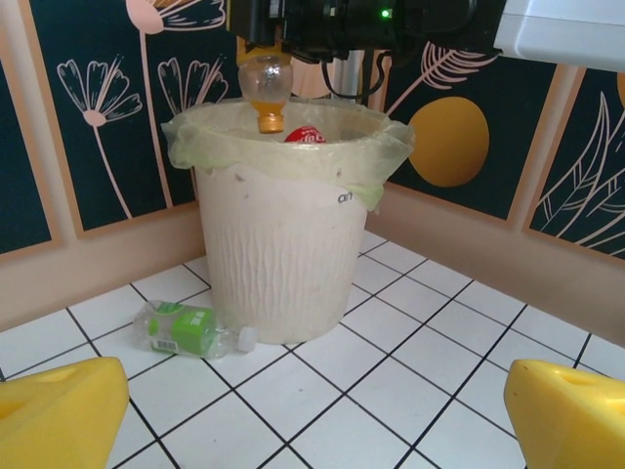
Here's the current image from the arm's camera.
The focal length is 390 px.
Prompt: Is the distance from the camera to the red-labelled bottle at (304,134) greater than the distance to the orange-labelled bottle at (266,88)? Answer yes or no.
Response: yes

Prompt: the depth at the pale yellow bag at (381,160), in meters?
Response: 0.459

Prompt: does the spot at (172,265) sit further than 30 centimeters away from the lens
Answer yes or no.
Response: yes

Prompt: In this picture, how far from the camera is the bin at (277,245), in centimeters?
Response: 46.6

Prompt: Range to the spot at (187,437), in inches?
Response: 16.6

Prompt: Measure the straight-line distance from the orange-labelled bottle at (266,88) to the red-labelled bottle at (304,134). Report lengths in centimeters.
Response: 11.1

